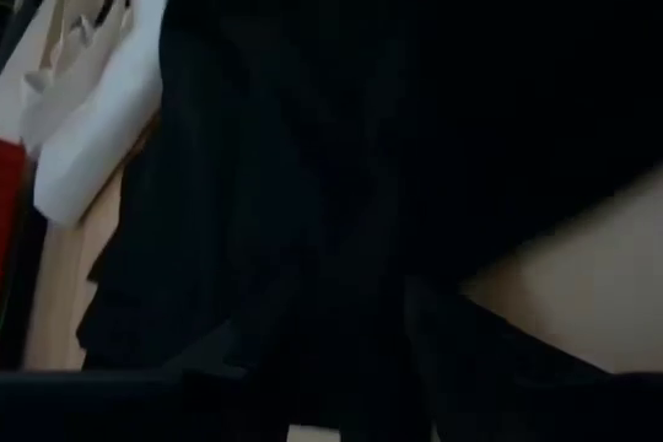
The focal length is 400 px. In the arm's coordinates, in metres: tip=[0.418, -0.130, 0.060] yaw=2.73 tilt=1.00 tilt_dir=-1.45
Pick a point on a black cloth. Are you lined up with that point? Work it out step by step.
Black cloth: pixel (391, 134)
Where the gripper would land if lowered vertically: (439, 326)
Error right in the image ≈ -0.007 m
Error up in the image ≈ 0.086 m
Image right, in the arm's axes = (cos(yaw), sin(yaw)) = (cos(2.73), sin(2.73)) = (-0.916, 0.400)
Image up, in the arm's axes = (-sin(yaw), cos(yaw)) = (-0.400, -0.916)
Move = error right × image right + error up × image up = -0.007 × (-0.916, 0.400) + 0.086 × (-0.400, -0.916) = (-0.028, -0.082) m
Goal = tip + move = (0.418, -0.130) + (-0.028, -0.082) = (0.390, -0.212) m
Length of the move = √((-0.028)² + (-0.082)²) = 0.087 m
Lined up (within 0.02 m)? 0.087 ≥ 0.02, so no
